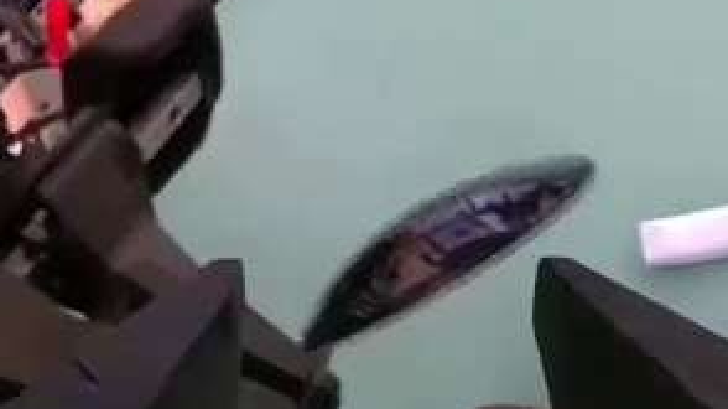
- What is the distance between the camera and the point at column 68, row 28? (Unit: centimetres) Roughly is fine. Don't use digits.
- Forty-nine centimetres
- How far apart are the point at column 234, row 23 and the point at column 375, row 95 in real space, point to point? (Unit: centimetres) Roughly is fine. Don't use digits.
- Fourteen centimetres
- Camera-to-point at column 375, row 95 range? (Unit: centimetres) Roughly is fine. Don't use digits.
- Thirty-eight centimetres
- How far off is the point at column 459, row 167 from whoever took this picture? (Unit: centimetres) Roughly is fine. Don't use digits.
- Thirty-three centimetres
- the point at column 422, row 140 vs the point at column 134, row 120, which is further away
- The point at column 422, row 140
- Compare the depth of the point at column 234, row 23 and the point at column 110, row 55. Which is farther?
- The point at column 234, row 23
